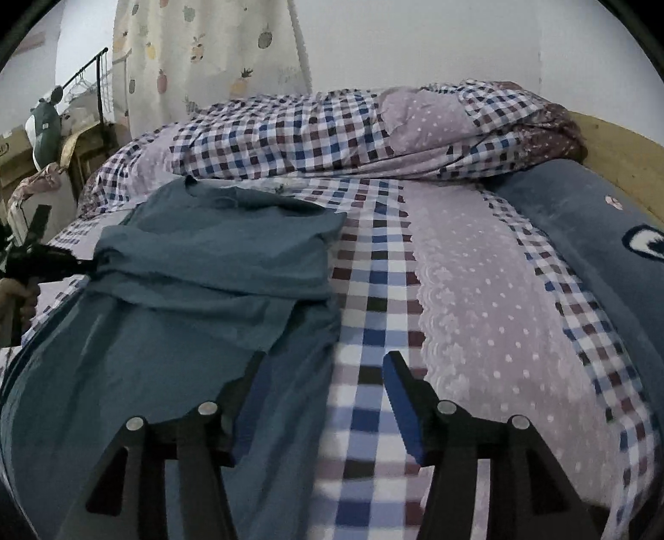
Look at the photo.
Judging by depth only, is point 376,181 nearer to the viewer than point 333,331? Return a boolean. False
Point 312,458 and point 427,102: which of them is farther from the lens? Point 427,102
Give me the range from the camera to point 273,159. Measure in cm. Roughly 66.7 cm
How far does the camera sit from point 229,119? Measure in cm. Roughly 68.0 cm
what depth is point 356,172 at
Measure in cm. Roughly 65.8 cm
